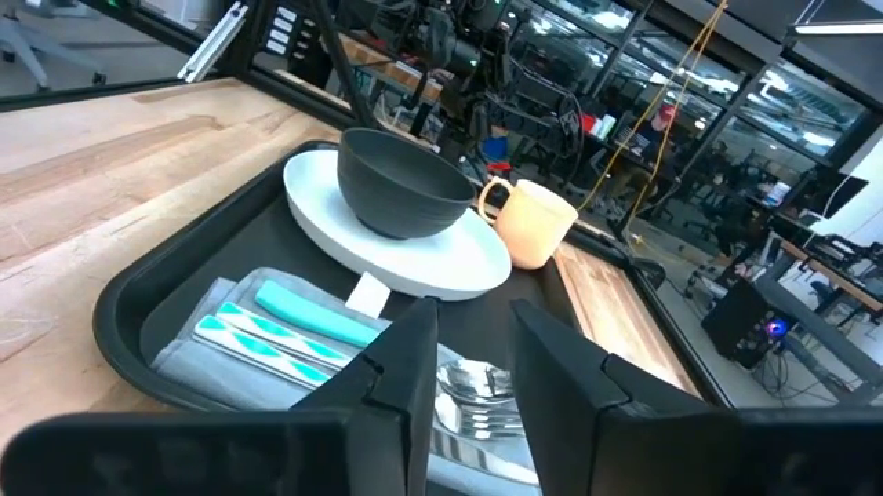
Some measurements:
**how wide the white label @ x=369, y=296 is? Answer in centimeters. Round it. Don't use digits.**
Three centimetres.

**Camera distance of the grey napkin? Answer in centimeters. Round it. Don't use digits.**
Twenty-three centimetres.

